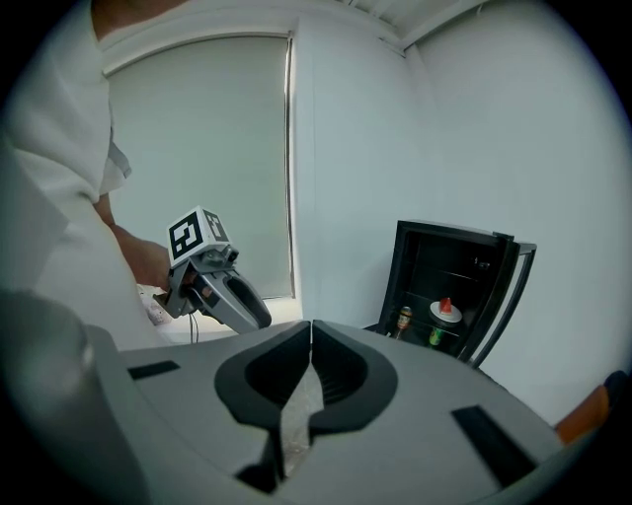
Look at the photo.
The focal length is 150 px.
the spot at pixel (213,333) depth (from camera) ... 33 in
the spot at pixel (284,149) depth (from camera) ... 30 in
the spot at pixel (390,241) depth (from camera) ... 39 in
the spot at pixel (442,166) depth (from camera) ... 32 in
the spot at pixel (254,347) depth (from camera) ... 3 in
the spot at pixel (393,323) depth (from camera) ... 27 in
